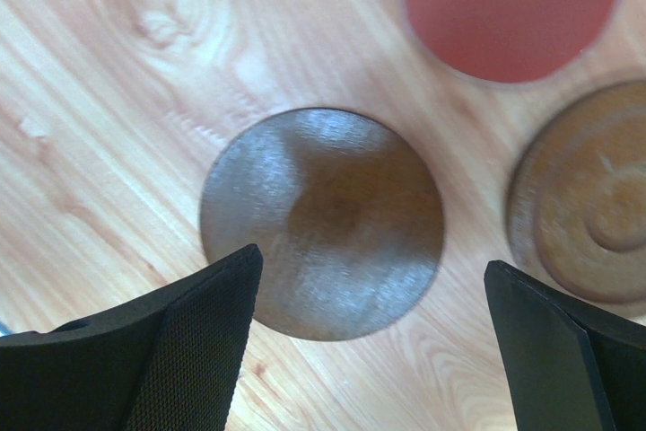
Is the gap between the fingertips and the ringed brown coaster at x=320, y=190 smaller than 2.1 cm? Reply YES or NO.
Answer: NO
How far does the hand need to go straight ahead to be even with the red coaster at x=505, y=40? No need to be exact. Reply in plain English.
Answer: The approach depth from the fingertips to the red coaster at x=505, y=40 is about 8 cm.
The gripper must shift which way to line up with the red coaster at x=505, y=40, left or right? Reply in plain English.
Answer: With respect to the fingers, the red coaster at x=505, y=40 is located on the right.
